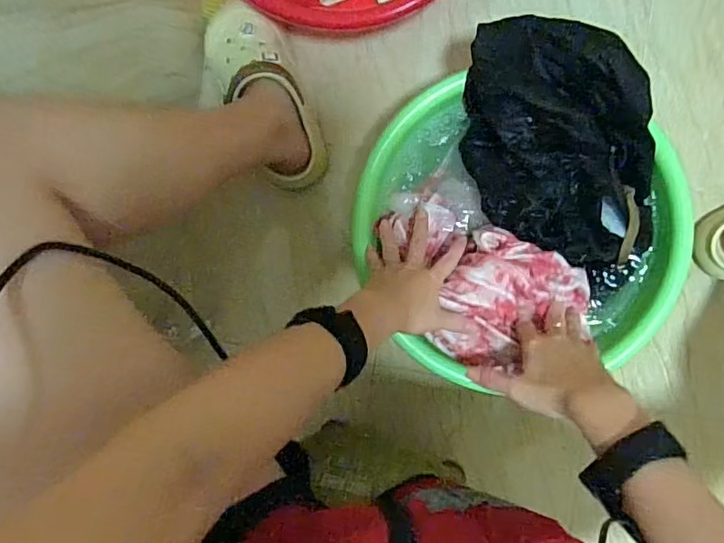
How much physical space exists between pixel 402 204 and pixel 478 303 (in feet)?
0.521

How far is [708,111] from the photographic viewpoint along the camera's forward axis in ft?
2.040

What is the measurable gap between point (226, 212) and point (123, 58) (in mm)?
197

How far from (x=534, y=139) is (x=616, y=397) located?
10.93 inches

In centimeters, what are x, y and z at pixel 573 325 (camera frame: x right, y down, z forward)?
(22.9, 5.7, 54.9)

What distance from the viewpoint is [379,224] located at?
59.7 cm

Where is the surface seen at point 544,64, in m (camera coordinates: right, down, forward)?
(0.191, -0.218, 0.514)

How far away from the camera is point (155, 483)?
267 mm

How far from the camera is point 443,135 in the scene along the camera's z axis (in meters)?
0.594

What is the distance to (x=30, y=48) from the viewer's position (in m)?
0.464

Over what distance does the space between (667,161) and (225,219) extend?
501 mm

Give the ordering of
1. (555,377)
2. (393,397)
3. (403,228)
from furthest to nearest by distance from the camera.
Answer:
(393,397)
(403,228)
(555,377)

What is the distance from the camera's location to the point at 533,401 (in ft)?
1.459

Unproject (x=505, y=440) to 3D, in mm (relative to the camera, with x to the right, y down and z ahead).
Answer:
(200, 230, 716)

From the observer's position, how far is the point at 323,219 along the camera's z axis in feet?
2.344

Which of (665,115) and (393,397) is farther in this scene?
(393,397)

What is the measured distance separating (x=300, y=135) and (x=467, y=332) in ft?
1.063

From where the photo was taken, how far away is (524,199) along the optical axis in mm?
546

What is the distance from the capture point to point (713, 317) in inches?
25.57

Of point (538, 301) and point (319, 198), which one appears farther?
point (319, 198)

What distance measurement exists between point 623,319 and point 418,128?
1.046 feet

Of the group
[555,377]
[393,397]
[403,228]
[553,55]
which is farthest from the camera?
[393,397]

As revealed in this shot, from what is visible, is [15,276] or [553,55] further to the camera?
[553,55]
